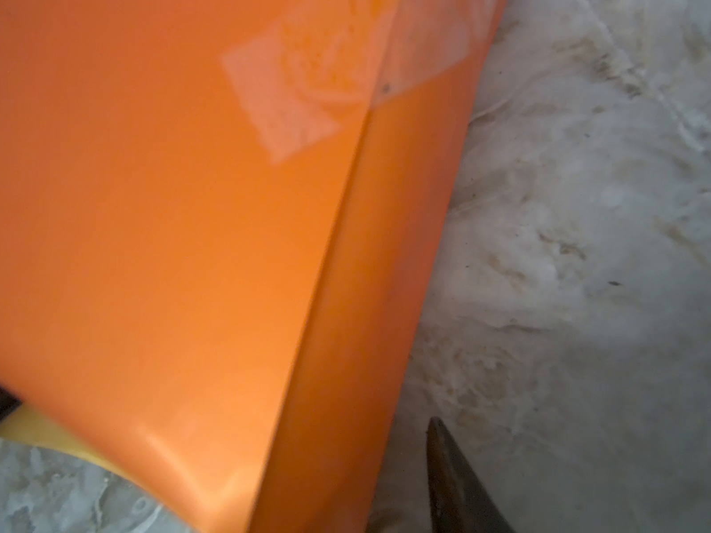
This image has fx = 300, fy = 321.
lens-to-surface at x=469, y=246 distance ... 0.108 m.
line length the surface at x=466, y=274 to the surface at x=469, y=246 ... 0.010 m.
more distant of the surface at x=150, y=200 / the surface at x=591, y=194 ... The surface at x=591, y=194.
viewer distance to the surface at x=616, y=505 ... 0.085 m.
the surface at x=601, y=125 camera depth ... 0.101 m.
